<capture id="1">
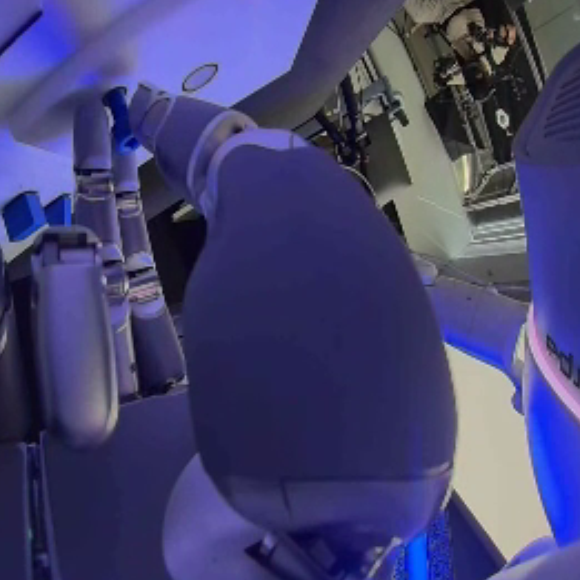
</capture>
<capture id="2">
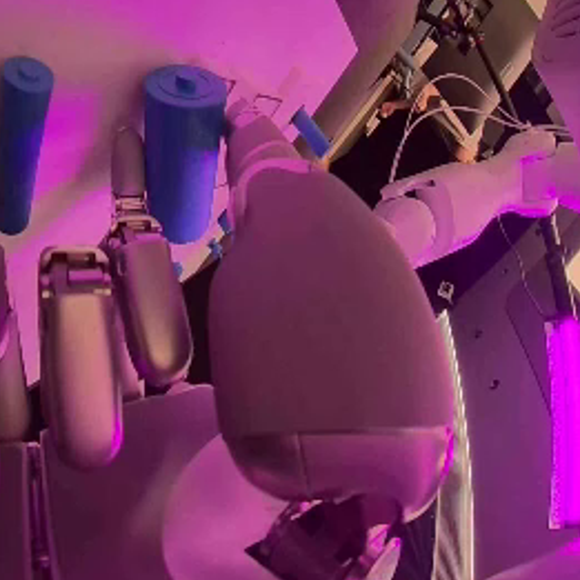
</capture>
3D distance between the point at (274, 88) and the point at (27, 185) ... 18cm
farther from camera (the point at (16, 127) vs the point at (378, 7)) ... the point at (378, 7)
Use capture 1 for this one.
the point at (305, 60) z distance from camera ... 26cm
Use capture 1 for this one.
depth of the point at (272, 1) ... 12cm
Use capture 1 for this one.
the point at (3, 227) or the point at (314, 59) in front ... the point at (3, 227)
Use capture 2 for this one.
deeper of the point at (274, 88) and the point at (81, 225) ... the point at (274, 88)
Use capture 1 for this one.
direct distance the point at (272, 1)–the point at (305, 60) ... 16cm
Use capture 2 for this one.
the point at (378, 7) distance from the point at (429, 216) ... 25cm
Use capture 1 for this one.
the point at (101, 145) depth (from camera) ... 9cm
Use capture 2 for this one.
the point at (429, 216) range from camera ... 44cm
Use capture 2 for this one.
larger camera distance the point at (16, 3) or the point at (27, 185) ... the point at (27, 185)
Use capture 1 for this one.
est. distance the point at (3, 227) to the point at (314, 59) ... 31cm
